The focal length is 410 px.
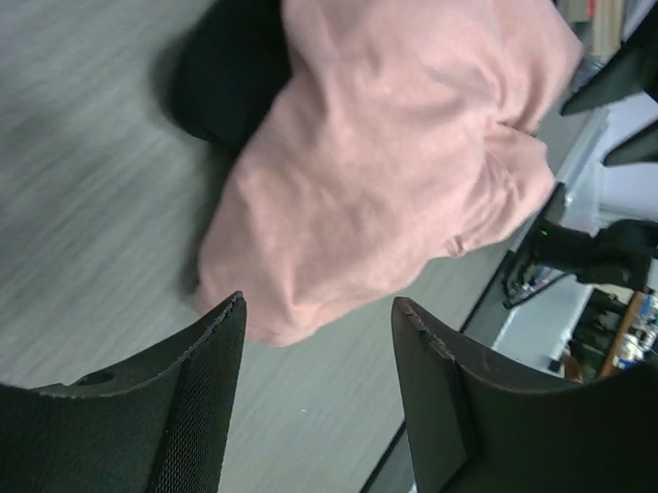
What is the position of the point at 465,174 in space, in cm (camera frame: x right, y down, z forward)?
(7.8, -4.1, 23.2)

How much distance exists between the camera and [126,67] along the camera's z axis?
16.6 cm

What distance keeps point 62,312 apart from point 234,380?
9.9cm

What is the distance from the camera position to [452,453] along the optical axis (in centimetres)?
7.9

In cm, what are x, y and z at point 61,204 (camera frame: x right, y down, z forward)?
(-10.8, -1.7, 16.3)

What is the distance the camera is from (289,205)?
0.195 m

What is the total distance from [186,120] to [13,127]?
61 mm

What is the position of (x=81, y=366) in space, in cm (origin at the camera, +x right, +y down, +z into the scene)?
(-11.4, 5.5, 18.6)

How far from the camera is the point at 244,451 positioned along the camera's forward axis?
0.280 metres

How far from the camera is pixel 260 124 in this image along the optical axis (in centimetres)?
18.6

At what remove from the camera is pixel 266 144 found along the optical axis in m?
0.183

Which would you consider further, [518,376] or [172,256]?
[172,256]

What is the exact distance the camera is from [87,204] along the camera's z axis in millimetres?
170

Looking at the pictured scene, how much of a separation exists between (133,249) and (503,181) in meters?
0.246

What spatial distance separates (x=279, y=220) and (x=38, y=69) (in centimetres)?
10.8

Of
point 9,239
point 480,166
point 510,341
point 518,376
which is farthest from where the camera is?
point 510,341

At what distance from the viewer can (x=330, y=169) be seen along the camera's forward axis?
0.601 ft

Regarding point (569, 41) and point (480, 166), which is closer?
point (480, 166)

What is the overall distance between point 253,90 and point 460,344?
0.145 m

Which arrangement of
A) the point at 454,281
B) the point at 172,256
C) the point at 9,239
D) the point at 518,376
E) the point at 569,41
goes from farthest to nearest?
the point at 454,281 > the point at 569,41 > the point at 172,256 > the point at 9,239 > the point at 518,376

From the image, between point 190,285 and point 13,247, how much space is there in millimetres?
79

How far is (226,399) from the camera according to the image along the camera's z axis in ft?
0.377

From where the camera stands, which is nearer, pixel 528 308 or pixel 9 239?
pixel 9 239
